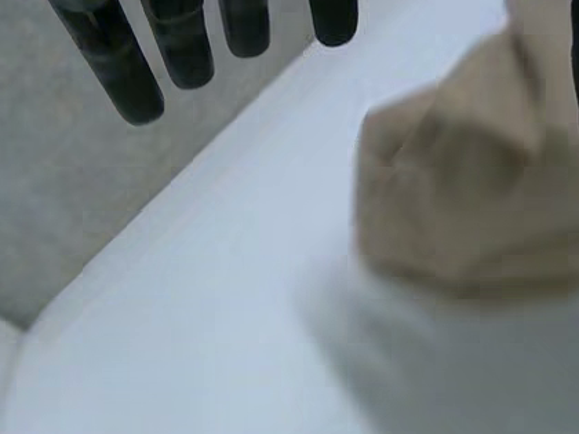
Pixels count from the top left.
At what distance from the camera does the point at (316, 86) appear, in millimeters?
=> 585 millimeters
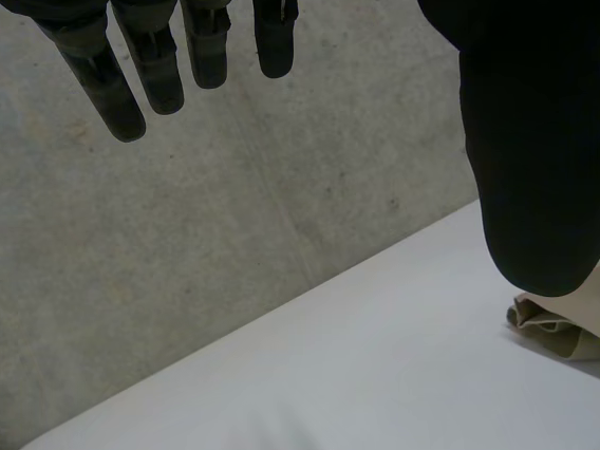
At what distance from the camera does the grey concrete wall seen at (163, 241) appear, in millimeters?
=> 685 millimeters
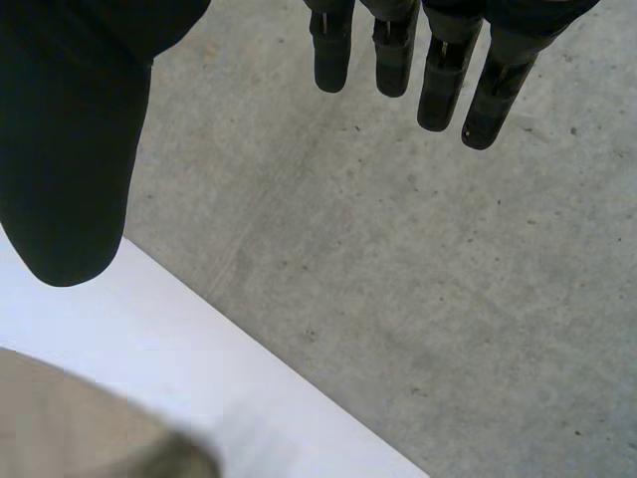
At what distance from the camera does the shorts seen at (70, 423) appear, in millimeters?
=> 369 millimeters
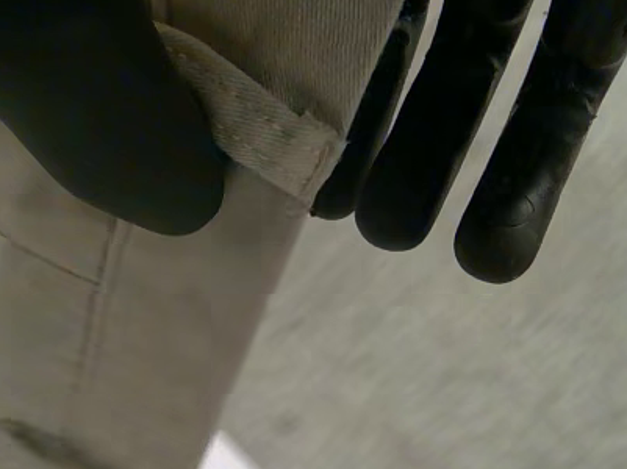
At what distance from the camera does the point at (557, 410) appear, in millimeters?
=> 668 millimeters
